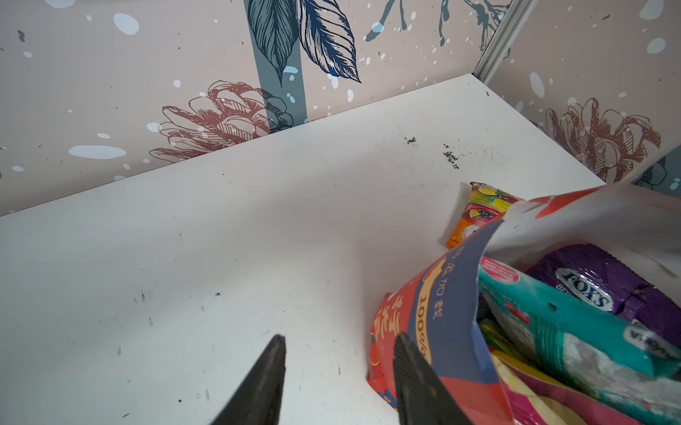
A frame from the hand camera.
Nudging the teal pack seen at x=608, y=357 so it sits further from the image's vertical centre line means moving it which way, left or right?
Right.
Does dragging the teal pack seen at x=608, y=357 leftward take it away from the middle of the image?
No.
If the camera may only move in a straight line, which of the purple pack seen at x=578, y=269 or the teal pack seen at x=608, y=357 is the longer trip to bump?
The purple pack.
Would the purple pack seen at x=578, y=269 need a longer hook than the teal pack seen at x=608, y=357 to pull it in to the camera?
Yes.
